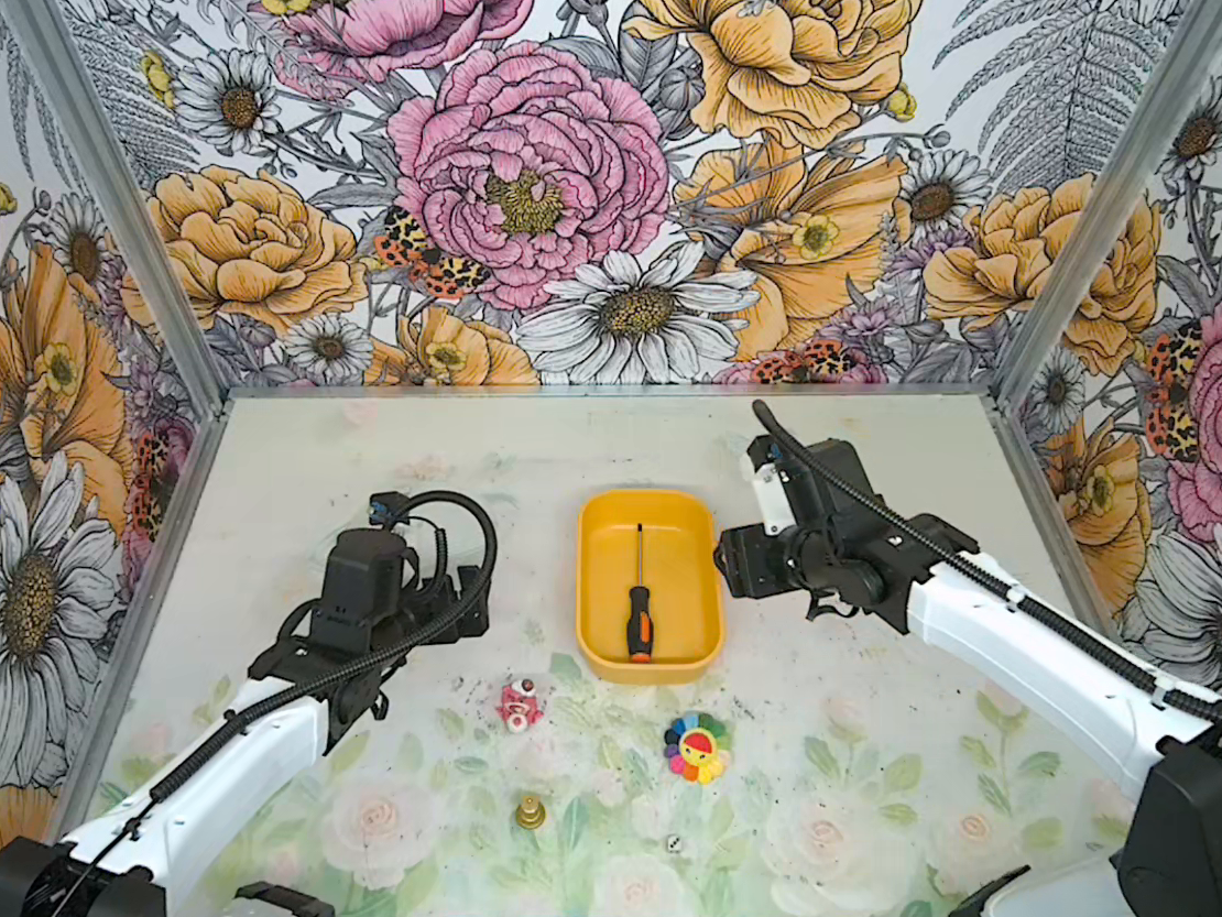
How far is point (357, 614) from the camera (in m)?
0.659
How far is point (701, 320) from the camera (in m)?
1.186
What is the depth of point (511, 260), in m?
1.104
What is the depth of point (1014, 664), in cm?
52.8
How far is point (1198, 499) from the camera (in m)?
0.908
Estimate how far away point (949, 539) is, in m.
0.605
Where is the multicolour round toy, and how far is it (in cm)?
(697, 744), 88.0 cm
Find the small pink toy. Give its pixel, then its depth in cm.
(520, 709), 88.0 cm
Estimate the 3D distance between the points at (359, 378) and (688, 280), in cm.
51.7
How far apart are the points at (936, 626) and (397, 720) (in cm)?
58.7
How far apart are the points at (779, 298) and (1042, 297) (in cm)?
35.7
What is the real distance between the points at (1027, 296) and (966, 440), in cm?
21.5
